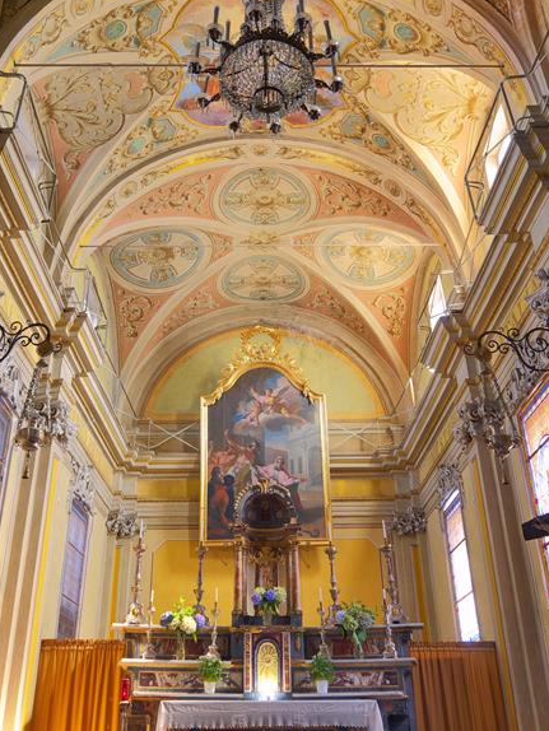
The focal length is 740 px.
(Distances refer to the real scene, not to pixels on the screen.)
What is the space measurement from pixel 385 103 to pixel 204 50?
3.00 meters

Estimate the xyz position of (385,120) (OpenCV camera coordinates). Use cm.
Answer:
(180, -401, 1196)

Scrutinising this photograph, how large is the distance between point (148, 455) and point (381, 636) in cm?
739

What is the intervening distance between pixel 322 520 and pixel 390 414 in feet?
10.7

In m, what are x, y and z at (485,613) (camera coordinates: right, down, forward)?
(3.14, 3.67, 11.44)

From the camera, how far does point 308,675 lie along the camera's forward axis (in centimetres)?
1025

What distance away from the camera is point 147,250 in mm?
15684

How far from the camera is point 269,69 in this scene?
647 centimetres

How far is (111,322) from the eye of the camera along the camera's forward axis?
1623cm

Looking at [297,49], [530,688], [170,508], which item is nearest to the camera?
[297,49]

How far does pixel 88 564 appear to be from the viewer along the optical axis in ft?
45.6

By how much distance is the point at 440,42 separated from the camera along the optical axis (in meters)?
10.4

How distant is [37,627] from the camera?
10159 mm

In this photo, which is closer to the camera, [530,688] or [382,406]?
[530,688]

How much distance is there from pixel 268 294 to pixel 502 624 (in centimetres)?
970

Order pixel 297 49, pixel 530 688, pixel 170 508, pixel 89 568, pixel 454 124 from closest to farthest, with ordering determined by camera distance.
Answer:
pixel 297 49
pixel 530 688
pixel 454 124
pixel 89 568
pixel 170 508

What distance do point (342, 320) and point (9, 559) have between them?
10.3 metres

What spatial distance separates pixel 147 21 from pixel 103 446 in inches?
324

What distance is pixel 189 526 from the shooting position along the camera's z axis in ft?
53.5

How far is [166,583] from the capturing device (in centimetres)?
1582

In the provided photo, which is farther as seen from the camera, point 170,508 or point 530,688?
point 170,508

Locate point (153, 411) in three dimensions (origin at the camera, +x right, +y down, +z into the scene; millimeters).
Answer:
(-2894, 1089, 17567)

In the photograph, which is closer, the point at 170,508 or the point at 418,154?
the point at 418,154
